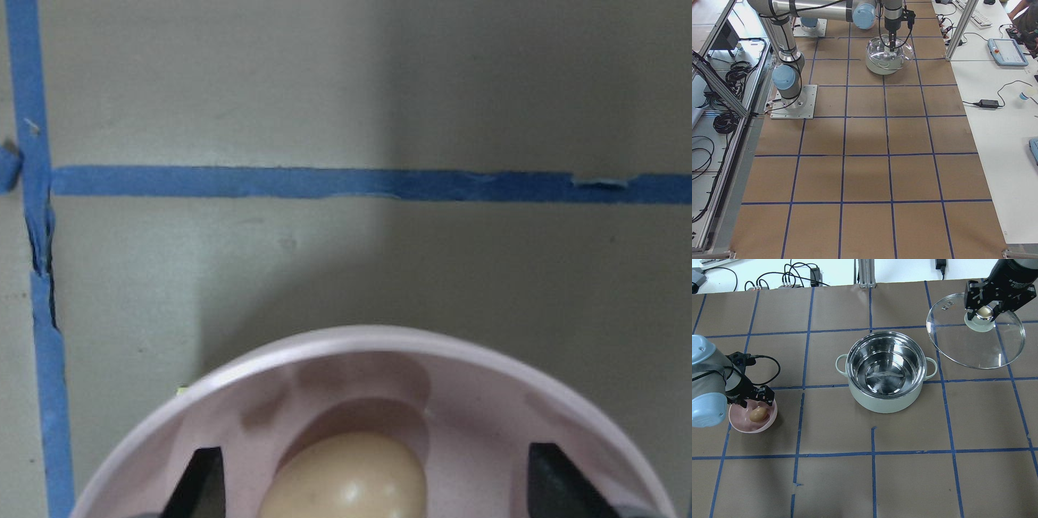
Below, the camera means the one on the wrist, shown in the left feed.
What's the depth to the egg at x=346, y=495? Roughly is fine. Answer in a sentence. Relative to the camera, the egg at x=346, y=495 sits at a depth of 15 cm.
